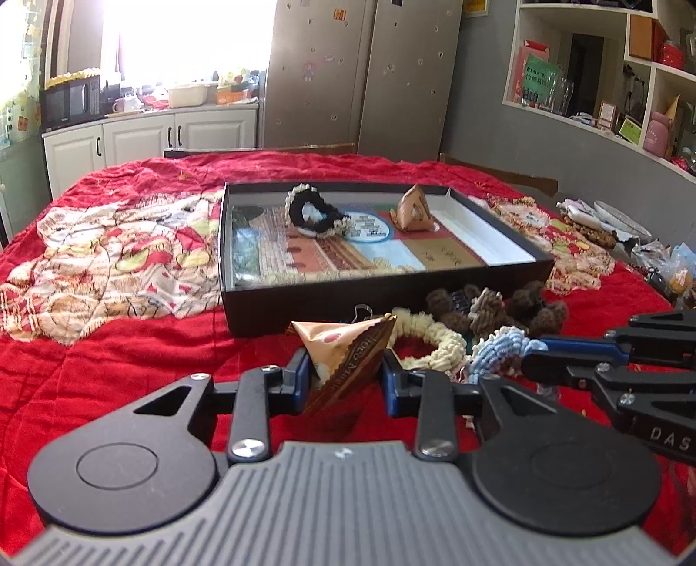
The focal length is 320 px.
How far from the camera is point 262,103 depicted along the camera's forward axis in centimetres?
126.9

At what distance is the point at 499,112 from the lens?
48.51 inches

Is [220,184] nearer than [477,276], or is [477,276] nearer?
[477,276]

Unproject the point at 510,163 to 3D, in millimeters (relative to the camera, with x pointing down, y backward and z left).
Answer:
(-497, -1232, -731)

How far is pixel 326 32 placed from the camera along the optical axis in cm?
111.2

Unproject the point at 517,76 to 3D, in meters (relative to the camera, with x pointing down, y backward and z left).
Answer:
(-0.880, -1.073, -0.758)

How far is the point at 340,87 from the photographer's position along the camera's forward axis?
1.28 m

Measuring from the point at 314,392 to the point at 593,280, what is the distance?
0.43 meters

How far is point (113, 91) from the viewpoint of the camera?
1.32m

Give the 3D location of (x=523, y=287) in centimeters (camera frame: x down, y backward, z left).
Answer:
(1.0, -27.6, -17.1)

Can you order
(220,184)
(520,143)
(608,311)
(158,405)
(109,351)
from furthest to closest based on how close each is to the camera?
(520,143) > (220,184) > (608,311) > (109,351) > (158,405)

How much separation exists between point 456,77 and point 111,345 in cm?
183.6

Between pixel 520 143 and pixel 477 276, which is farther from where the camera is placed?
pixel 520 143

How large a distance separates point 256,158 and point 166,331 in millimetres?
459

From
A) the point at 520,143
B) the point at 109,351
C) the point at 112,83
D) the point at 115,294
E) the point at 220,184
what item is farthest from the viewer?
the point at 112,83

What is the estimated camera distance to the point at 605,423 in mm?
165

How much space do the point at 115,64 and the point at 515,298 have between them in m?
2.45

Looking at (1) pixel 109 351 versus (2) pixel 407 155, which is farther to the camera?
(2) pixel 407 155

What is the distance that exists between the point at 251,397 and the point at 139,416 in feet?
0.11

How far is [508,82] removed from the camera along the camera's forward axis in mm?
1136

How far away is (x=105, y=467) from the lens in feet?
0.14

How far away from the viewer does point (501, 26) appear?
1.06 metres

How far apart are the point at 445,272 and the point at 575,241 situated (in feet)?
1.32
